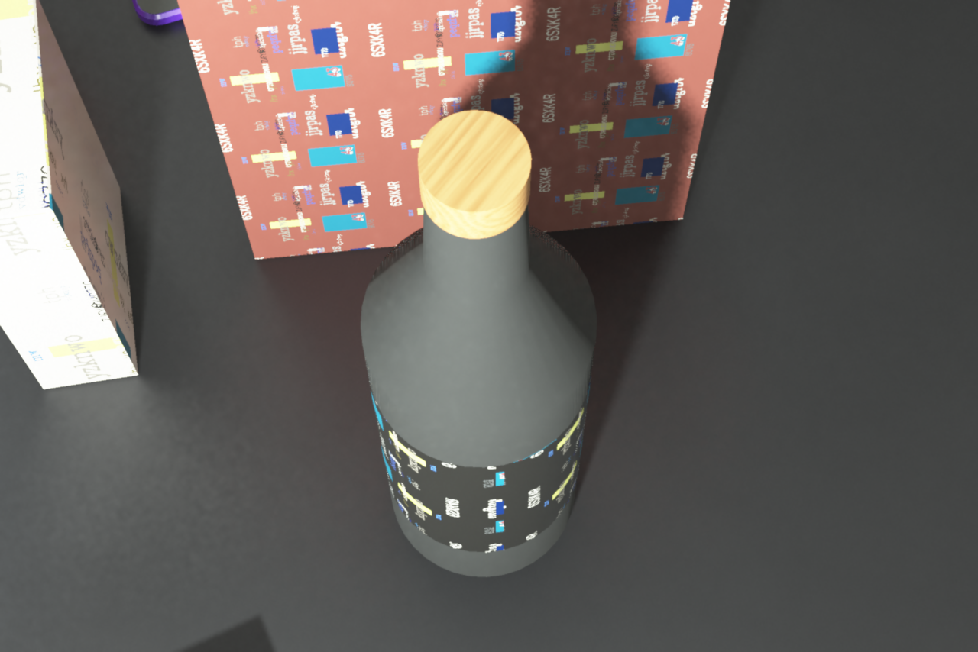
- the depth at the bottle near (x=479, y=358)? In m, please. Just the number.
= 0.565
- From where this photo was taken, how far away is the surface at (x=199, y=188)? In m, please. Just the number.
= 0.827
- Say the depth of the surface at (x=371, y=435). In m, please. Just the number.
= 0.785
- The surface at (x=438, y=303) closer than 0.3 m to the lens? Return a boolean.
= False
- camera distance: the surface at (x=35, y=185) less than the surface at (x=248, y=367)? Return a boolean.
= True
